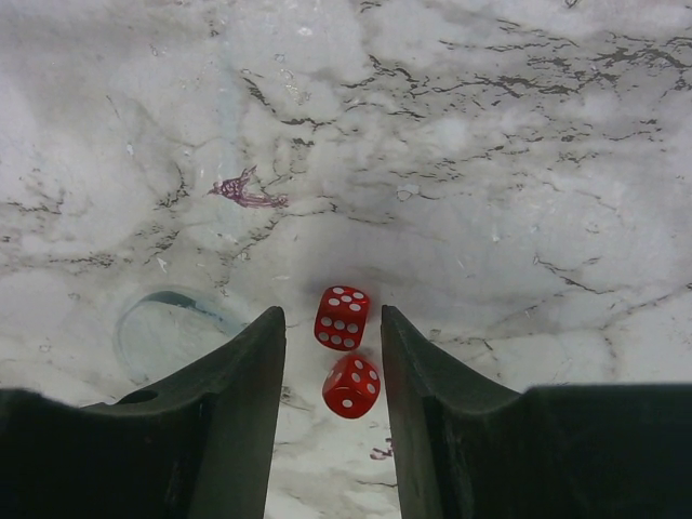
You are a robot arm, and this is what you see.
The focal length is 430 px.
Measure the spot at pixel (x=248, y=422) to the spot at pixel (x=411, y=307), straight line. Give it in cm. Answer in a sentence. The estimated distance from the spot at pixel (x=411, y=307) to the spot at pixel (x=248, y=422) is 8 cm.
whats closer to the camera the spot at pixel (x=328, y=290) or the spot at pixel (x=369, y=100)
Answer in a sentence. For the spot at pixel (x=328, y=290) versus the spot at pixel (x=369, y=100), closer to the camera is the spot at pixel (x=369, y=100).
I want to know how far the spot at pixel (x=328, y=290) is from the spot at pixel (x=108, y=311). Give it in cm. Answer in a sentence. The spot at pixel (x=328, y=290) and the spot at pixel (x=108, y=311) sit about 10 cm from each other.
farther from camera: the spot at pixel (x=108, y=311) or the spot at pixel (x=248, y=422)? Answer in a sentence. Out of the spot at pixel (x=108, y=311) and the spot at pixel (x=248, y=422), the one further from the camera is the spot at pixel (x=108, y=311).
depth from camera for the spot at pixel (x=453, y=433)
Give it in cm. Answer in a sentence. In this image, the depth of the spot at pixel (x=453, y=433) is roughly 5 cm.
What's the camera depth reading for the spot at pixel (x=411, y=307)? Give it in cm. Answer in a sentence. The spot at pixel (x=411, y=307) has a depth from the camera of 16 cm.
